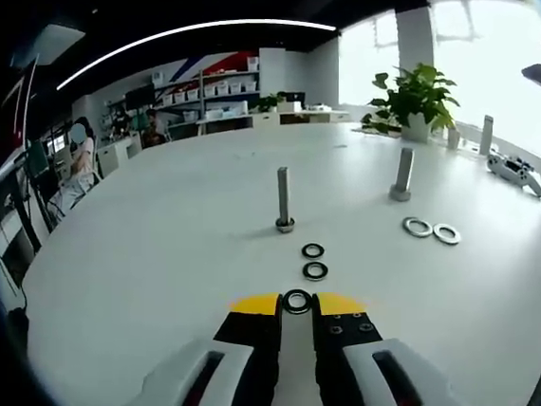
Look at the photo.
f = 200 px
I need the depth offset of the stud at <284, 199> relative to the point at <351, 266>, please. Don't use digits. four centimetres
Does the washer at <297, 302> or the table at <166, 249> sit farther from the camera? the table
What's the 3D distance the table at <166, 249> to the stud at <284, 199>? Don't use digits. twelve centimetres
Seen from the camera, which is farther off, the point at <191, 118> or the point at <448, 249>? the point at <191, 118>
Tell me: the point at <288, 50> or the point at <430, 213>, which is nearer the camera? the point at <430, 213>
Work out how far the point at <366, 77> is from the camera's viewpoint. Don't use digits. two hundred eighty-nine centimetres
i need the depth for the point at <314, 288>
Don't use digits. twelve centimetres
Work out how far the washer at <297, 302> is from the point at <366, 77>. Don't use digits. four hundred eight centimetres
